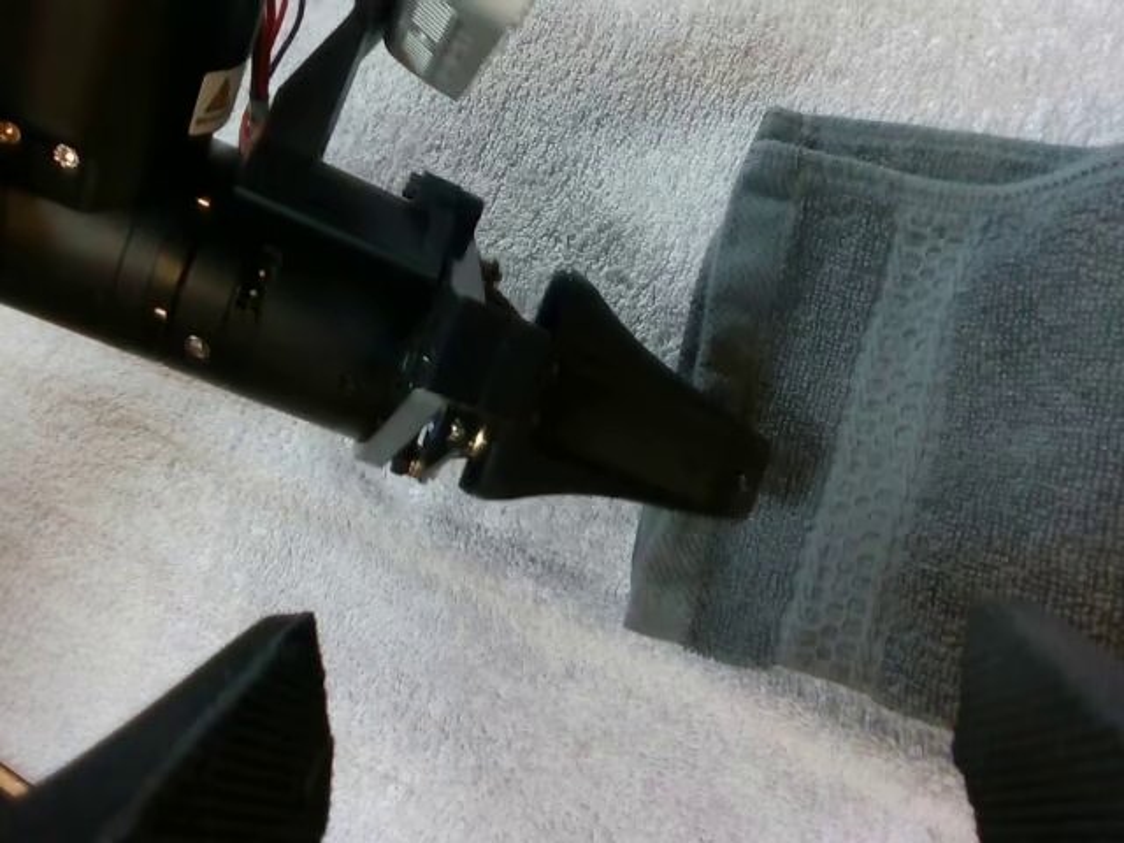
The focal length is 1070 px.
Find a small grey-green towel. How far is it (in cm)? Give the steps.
Location: (907, 311)
Endpoints: (869, 692), (928, 130)
Size in the image = sqrt((928 - 869)^2 + (692 - 130)^2) = 565 px
Actual size ≈ 16.2 cm
Depth = focal length * actual size / size in the image = 1070 * 16.2 / 565 = 30.7 cm
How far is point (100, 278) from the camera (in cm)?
20.9
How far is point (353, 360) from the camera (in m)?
0.23
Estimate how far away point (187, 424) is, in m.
0.43
